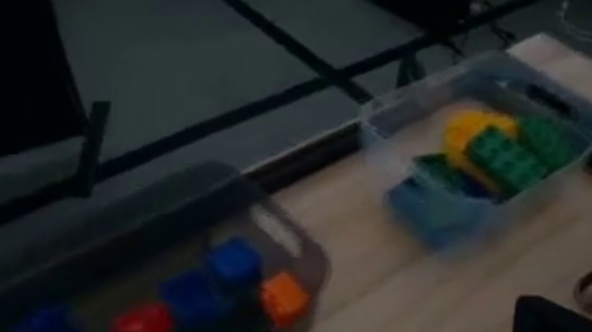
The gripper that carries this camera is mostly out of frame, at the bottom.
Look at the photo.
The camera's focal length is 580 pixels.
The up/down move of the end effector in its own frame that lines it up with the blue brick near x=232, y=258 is 0.112 m down.
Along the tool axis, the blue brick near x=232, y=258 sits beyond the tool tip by 0.297 m.
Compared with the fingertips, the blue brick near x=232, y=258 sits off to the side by 0.095 m left.
